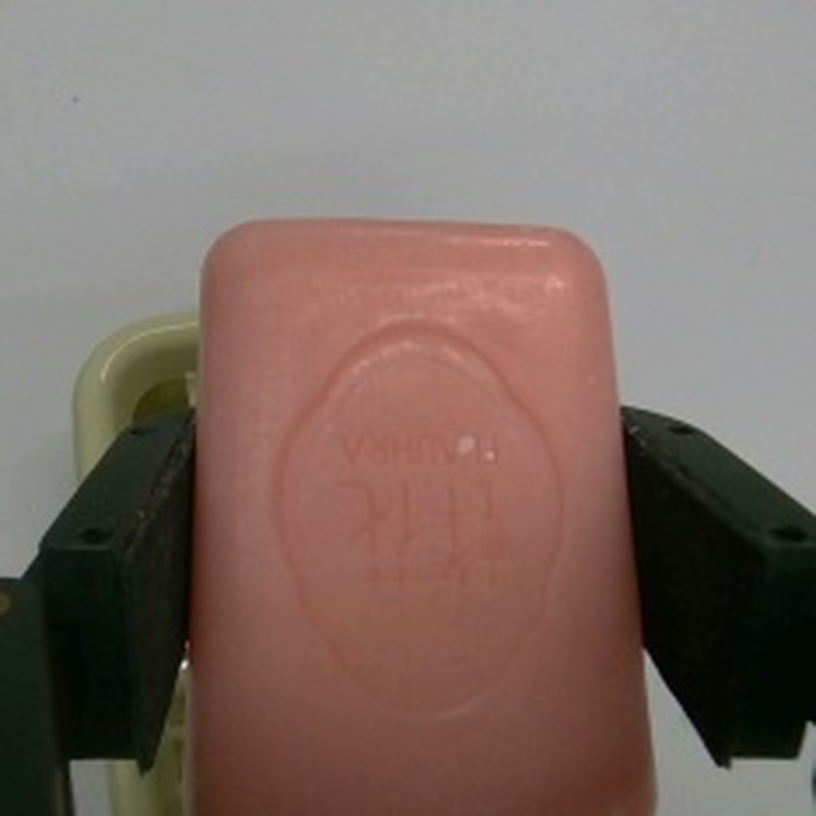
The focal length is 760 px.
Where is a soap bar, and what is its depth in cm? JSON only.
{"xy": [418, 695], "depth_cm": 7.7}
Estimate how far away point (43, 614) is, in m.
0.067
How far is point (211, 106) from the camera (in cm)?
23.9
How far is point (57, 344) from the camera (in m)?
0.200
